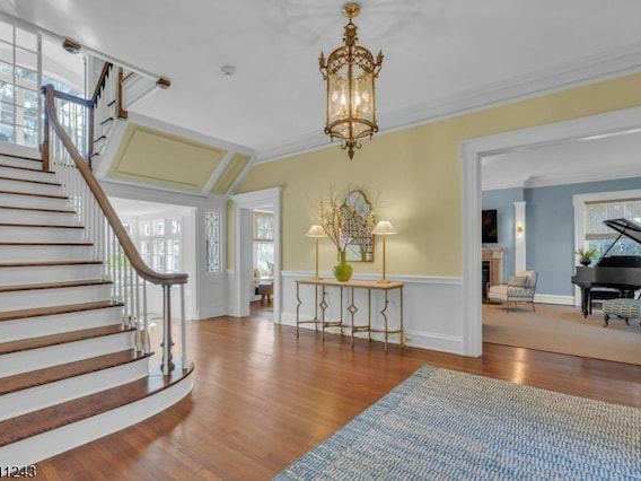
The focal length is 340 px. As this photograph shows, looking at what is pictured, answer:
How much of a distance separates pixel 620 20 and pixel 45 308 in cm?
514

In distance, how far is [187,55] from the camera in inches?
126

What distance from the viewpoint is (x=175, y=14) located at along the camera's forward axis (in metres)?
2.65

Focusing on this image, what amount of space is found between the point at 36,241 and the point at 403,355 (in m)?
4.07

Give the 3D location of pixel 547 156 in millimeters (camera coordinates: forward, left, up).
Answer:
(6021, -4108, 1515)

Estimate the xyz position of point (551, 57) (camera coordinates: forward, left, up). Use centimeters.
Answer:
(304, -210, 167)

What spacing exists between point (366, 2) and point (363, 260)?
120 inches

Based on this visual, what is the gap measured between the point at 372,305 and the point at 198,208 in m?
3.65

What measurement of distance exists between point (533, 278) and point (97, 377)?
703 centimetres

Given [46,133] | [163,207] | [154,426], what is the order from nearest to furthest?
[154,426], [46,133], [163,207]

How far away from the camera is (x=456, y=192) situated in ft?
12.8

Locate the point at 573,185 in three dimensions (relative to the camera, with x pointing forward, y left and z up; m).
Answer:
(7.31, -5.58, 1.20)

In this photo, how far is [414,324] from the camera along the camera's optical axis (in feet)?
14.0

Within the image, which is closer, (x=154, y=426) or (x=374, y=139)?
(x=154, y=426)

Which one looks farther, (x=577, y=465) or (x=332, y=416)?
(x=332, y=416)

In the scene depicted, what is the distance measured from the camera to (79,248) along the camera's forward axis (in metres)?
3.68

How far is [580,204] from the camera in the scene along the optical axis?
7.22 meters

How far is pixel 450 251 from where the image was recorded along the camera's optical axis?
396cm

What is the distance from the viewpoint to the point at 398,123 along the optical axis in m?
4.35

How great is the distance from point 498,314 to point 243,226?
5.12 m

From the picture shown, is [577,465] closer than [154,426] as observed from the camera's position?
Yes

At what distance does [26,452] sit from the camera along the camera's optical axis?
205cm

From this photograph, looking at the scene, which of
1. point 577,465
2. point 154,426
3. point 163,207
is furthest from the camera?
point 163,207
